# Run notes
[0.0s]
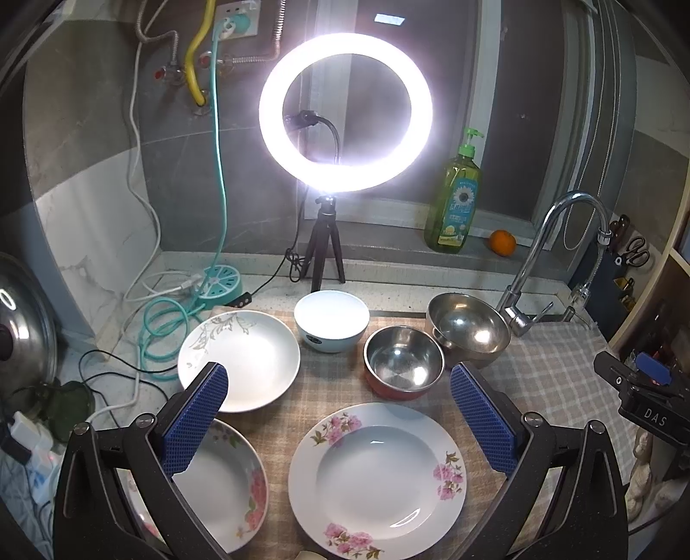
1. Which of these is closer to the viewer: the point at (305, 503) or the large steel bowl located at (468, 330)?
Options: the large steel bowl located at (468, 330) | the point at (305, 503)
the point at (305, 503)
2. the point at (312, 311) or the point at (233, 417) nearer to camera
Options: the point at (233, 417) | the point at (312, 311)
the point at (233, 417)
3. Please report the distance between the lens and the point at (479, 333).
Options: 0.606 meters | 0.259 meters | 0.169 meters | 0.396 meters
0.396 meters
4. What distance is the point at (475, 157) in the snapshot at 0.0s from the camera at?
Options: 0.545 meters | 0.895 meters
0.545 meters
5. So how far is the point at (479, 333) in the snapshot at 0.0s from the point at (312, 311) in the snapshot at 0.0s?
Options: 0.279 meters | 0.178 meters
0.279 meters
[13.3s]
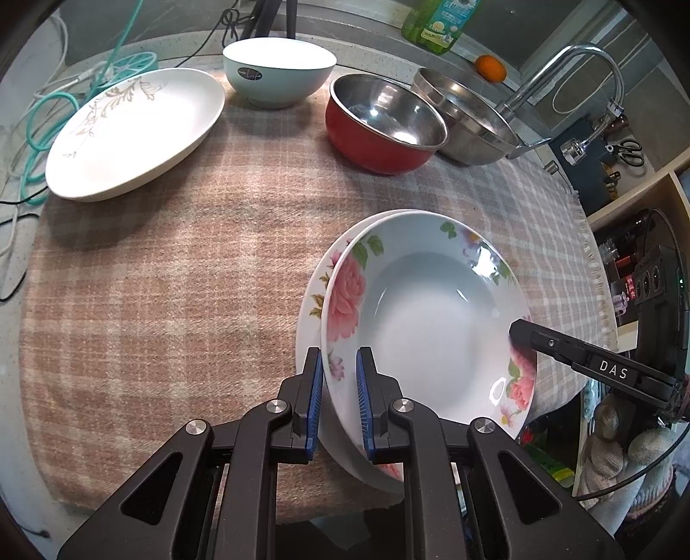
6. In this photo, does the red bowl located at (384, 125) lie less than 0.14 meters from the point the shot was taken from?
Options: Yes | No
No
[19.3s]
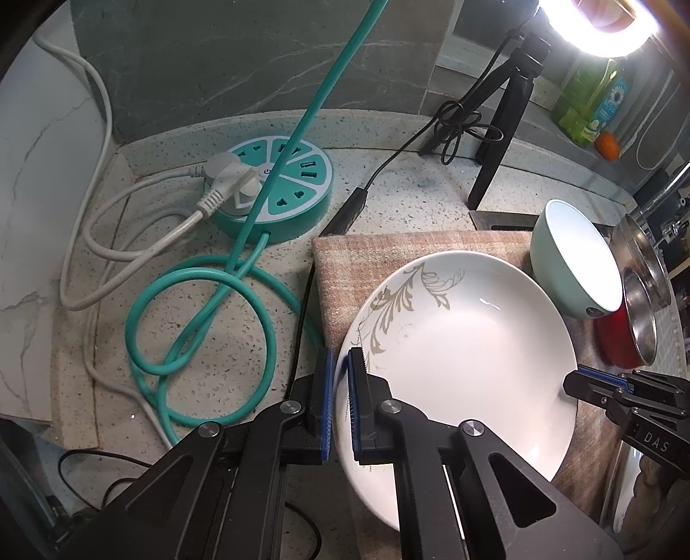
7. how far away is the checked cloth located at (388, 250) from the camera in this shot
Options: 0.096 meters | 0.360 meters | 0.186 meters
0.186 meters
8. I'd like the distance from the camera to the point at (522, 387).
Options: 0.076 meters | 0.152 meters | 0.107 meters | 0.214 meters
0.152 meters
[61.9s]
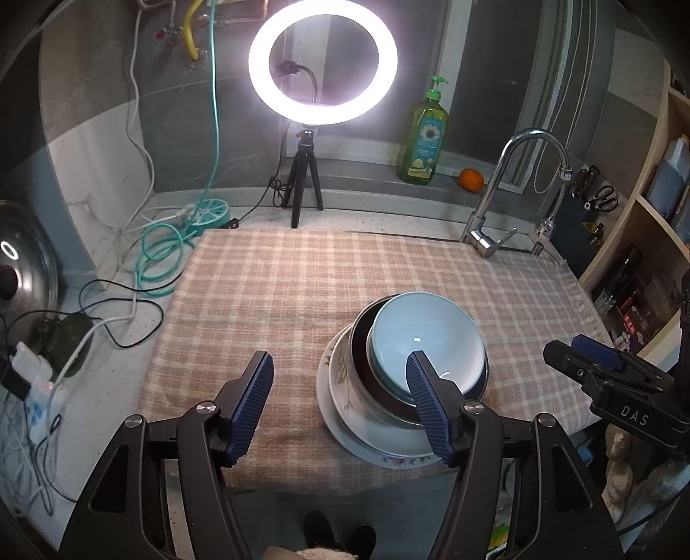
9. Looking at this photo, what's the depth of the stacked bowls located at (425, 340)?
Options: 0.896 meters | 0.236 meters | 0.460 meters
0.236 meters
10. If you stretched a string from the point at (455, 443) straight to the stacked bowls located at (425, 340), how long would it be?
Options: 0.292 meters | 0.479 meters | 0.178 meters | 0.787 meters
0.178 meters
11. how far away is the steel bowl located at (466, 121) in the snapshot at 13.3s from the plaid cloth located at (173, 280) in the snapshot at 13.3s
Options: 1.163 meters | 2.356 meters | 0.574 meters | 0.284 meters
0.284 meters
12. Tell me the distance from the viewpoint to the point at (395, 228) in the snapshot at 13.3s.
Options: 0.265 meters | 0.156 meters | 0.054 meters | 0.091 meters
0.156 meters
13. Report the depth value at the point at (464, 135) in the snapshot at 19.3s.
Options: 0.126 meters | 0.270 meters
0.270 meters
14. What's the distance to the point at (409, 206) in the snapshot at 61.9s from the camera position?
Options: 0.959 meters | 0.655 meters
0.655 meters
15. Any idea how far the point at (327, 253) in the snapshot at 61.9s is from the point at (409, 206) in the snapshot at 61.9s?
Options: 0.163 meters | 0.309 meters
0.309 meters
